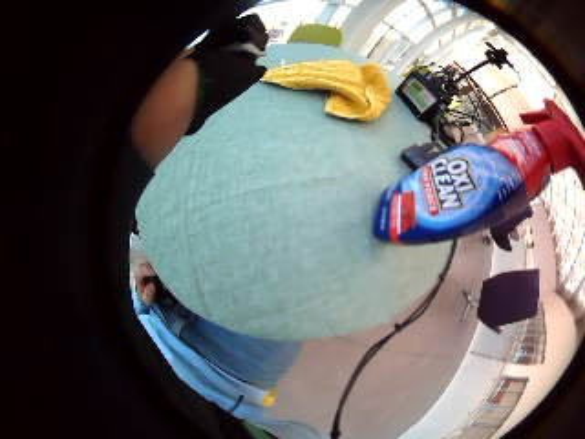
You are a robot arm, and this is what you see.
- Tell me how far into the scene point x=340, y=260 sits, measured from the camera. No need to be exact.
- About 16 centimetres.
- Tell me how far into the scene point x=309, y=198 sits, measured from the camera. No need to be exact.
- About 17 centimetres.
- Tell me how far into the scene point x=331, y=225 sits, measured from the camera. No need to be exact.
- About 17 centimetres.
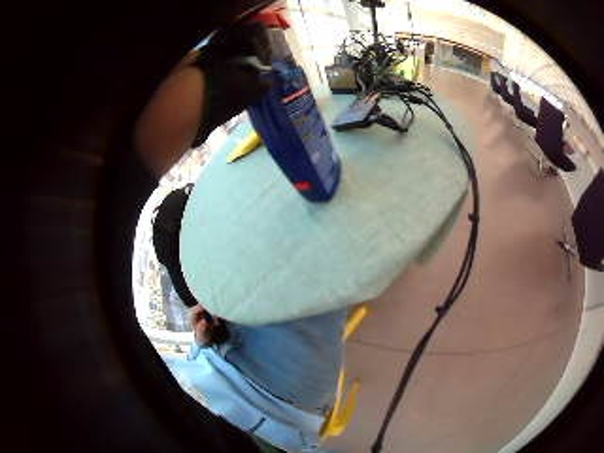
- Tell me how far into the scene point x=414, y=116 sits, measured from the camera. No need to be exact.
- About 22 centimetres.
- Tell me how far into the scene point x=389, y=272 sits, measured from the camera. No need to be exact.
- About 13 centimetres.
- Tell me how far into the scene point x=361, y=223 sits, measured from the camera. No need to be exact.
- About 16 centimetres.
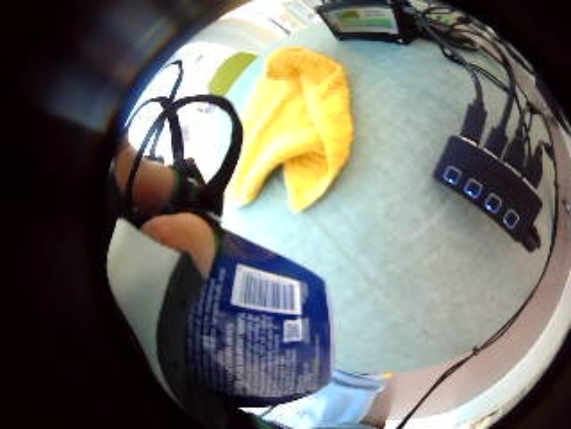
- Tell me how far into the scene point x=366, y=235 sits, measured from the camera. No need to be exact.
- About 14 centimetres.
- Tell me how far into the scene point x=393, y=277 sits, measured from the camera. No need to be exact.
- About 13 centimetres.
- Tell me how far into the scene point x=368, y=261 sits, measured from the camera. No need to be exact.
- About 14 centimetres.
